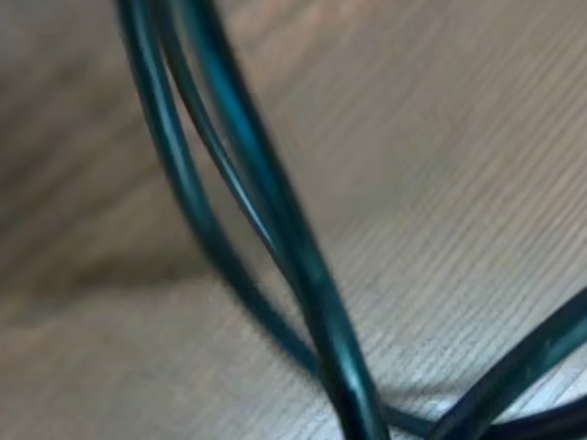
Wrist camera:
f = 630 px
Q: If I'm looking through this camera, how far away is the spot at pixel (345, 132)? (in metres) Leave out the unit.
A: 0.251
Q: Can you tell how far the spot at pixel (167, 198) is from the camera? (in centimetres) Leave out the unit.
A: 24.6
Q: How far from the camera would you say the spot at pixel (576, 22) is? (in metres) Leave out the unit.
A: 0.261
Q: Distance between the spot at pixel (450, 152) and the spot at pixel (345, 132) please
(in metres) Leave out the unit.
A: 0.043
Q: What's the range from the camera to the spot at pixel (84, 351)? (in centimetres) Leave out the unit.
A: 23.7
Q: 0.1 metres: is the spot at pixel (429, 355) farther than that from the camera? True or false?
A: true
